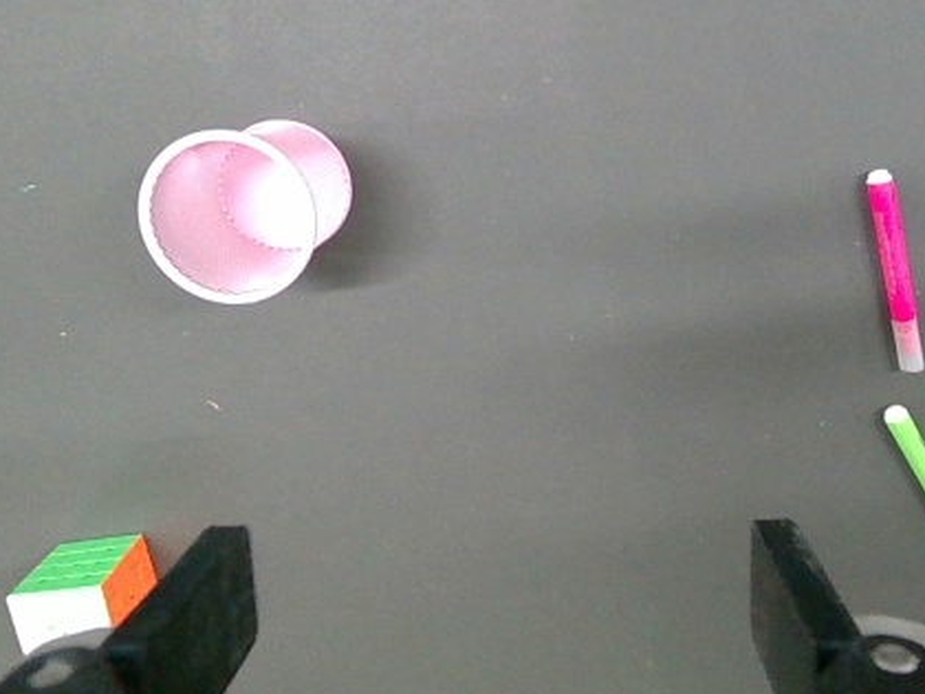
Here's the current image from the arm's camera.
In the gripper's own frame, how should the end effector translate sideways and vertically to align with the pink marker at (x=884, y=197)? right: 20.6 centimetres / up: 6.7 centimetres
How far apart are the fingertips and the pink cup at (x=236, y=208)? 41.0 centimetres
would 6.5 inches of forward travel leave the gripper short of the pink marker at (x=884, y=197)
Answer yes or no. yes
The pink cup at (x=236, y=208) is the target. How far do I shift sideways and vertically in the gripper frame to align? left: 18.7 centimetres / up: 6.0 centimetres
